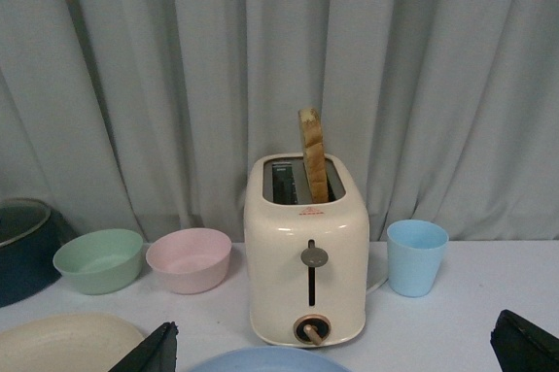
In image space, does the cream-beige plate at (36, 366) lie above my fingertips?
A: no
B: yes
A
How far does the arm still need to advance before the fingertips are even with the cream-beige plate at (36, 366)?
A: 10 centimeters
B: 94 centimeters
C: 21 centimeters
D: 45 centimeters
C
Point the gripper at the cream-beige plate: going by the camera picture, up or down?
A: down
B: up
A
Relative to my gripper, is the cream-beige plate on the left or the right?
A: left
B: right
A
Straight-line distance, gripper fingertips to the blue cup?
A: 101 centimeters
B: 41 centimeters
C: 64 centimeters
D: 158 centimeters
B
